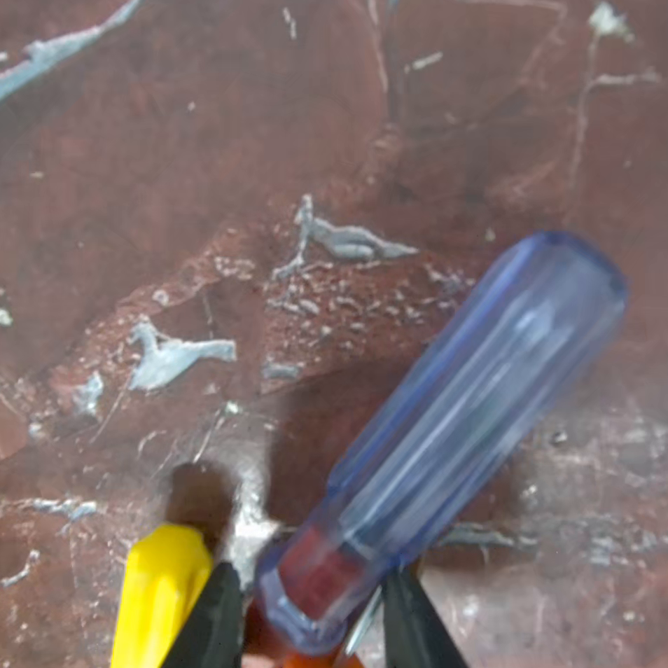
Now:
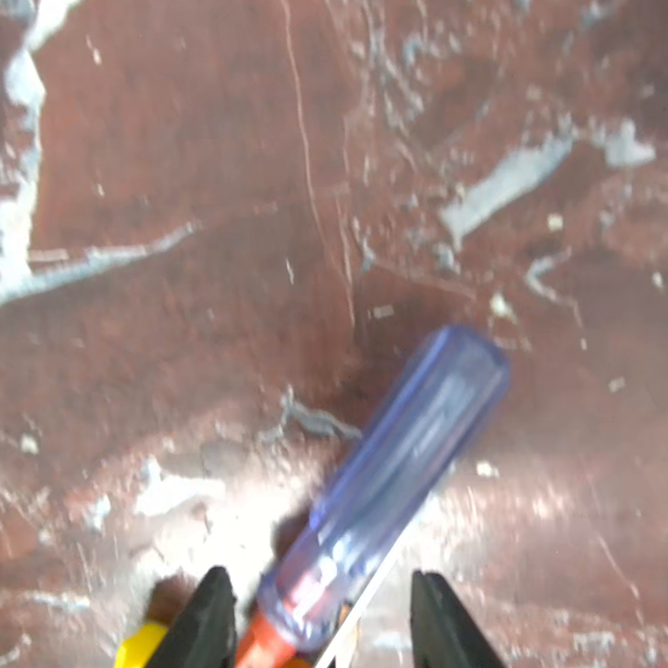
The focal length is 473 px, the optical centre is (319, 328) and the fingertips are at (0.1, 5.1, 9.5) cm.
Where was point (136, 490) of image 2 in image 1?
[130, 360]
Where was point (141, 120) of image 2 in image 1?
out of view
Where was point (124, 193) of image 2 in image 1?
out of view
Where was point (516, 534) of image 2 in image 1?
[645, 371]
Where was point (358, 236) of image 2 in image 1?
out of view
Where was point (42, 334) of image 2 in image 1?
out of view
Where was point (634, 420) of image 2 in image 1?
out of view
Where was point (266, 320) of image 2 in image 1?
[265, 102]
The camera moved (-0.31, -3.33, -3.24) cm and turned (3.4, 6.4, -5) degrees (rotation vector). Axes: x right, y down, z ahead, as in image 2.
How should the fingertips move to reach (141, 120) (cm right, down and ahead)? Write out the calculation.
Same point in image 1: out of view, so can't triangulate
Depth: about 11.6 cm
Right of the camera: about -4.4 cm
Down from the camera: about -4.8 cm
Offset = (right, down, depth) - fingertips = (-4.4, -4.8, 11.6) - (0.1, 5.1, 9.5) = (-4.5, -9.9, 2.1) cm
Between the fingers? no
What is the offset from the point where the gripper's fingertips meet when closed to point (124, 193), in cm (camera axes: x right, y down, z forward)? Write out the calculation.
Same point in image 1: out of view, so can't triangulate
Depth: about 11.9 cm
Right of the camera: about -4.9 cm
Down from the camera: about -3.2 cm
Offset = (right, down, depth) - fingertips = (-4.9, -3.2, 11.9) - (0.1, 5.1, 9.5) = (-5.0, -8.3, 2.4) cm
Between the fingers? no
